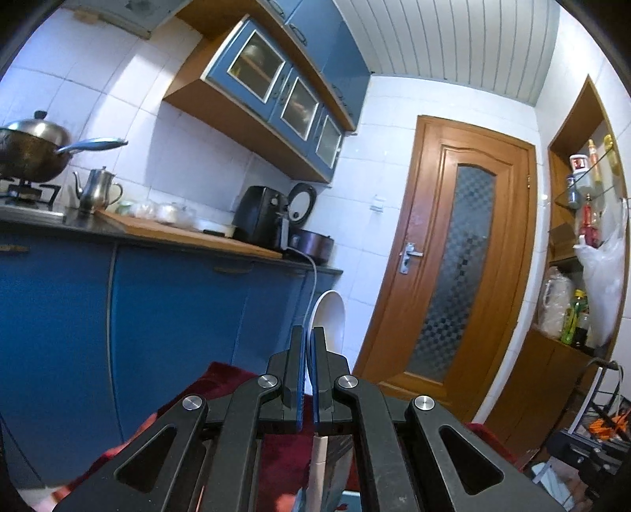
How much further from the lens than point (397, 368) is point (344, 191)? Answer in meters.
~0.23 meters.
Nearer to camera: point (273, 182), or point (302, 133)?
Point (302, 133).
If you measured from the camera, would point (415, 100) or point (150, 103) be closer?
Point (150, 103).
